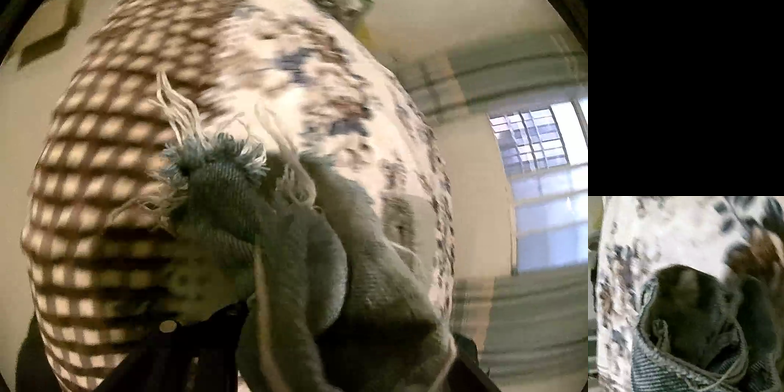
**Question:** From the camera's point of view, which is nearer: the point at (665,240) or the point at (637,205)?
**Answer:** the point at (665,240)

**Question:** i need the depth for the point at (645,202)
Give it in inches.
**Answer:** 18.0 in

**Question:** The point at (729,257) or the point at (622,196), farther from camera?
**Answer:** the point at (622,196)

